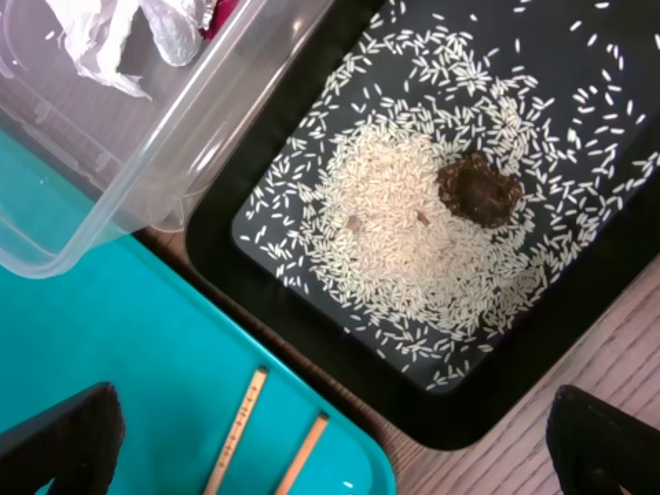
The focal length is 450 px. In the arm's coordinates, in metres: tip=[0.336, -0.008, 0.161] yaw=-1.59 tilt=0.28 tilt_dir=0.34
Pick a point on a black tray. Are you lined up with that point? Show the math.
Black tray: at (444, 420)
Going straight down, the gripper lands at: (363, 259)
Offset right in the picture ≈ 0.050 m
Offset up in the picture ≈ -0.092 m
Picture right, in the arm's axes = (cos(yaw), sin(yaw)) = (cos(-1.59), sin(-1.59)) = (-0.019, -1.000)
Picture up, in the arm's axes = (-sin(yaw), cos(yaw)) = (1.000, -0.019)
Move = offset right * picture right + offset up * picture up = 0.050 * (-0.019, -1.000) + (-0.092) * (1.000, -0.019) = (-0.093, -0.048) m
New position = tip + move = (0.336, -0.008) + (-0.093, -0.048) = (0.243, -0.056) m
Distance to move = sqrt((-0.093)^2 + (-0.048)^2) = 0.105 m
Lined up (within 0.02 m)? 0.105 >= 0.02, so no
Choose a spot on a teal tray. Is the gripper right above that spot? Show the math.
Teal tray: at (11, 341)
Going straight down, the gripper lands at: (363, 259)
Offset right in the picture ≈ -0.235 m
Offset up in the picture ≈ -0.065 m
Picture right, in the arm's axes = (cos(yaw), sin(yaw)) = (cos(-1.59), sin(-1.59)) = (-0.019, -1.000)
Picture up, in the arm's axes = (-sin(yaw), cos(yaw)) = (1.000, -0.019)
Move = offset right * picture right + offset up * picture up = -0.235 * (-0.019, -1.000) + (-0.065) * (1.000, -0.019) = (-0.061, 0.236) m
New position = tip + move = (0.336, -0.008) + (-0.061, 0.236) = (0.275, 0.228) m
Distance to move = sqrt((-0.061)^2 + 0.236^2) = 0.244 m
Lined up (within 0.02 m)? 0.244 >= 0.02, so no
